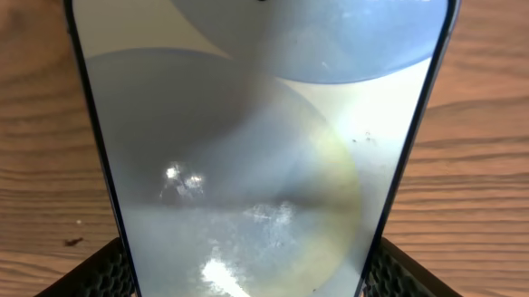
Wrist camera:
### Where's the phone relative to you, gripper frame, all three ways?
0.5 centimeters to the right, 5.7 centimeters up and 0.7 centimeters back

